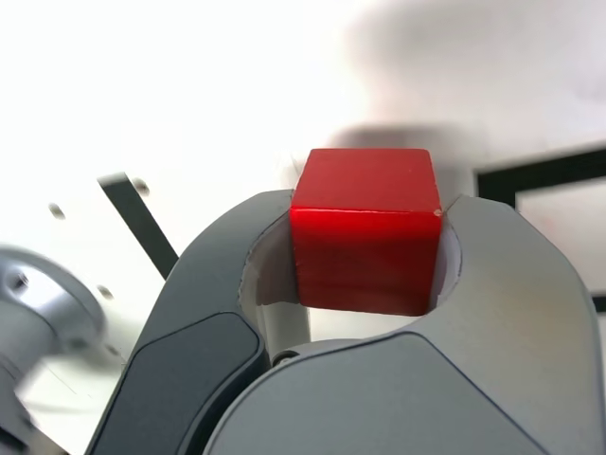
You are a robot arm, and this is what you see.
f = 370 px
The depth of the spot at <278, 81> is 15.9 cm.
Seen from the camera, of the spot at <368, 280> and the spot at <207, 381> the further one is the spot at <368, 280>.
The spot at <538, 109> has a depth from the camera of 15.0 cm.
